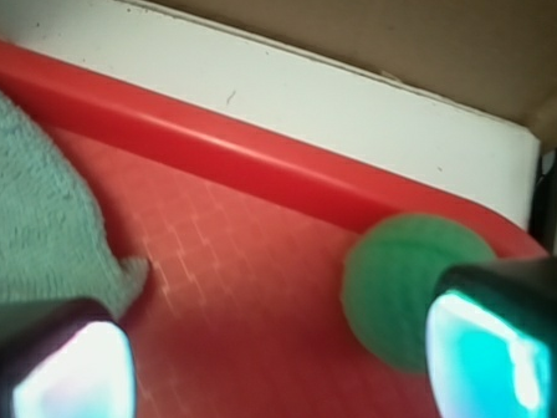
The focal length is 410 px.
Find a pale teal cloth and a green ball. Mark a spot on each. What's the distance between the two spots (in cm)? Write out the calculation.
Pale teal cloth: at (5, 227), depth ~ 11.4 cm
Green ball: at (395, 266), depth ~ 9.4 cm
Gap in the image plane ~ 10.6 cm
Depth gap = 11.4 - 9.4 = 2.0 cm
Straight-line distance = sqrt(gap in the image plane**2 + depth gap**2) = sqrt(10.6**2 + 2.0**2) = 10.8 cm
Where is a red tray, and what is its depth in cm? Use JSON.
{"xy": [257, 380], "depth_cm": 11.6}
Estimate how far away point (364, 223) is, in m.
0.125
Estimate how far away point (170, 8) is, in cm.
15.4
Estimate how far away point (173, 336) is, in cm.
11.7
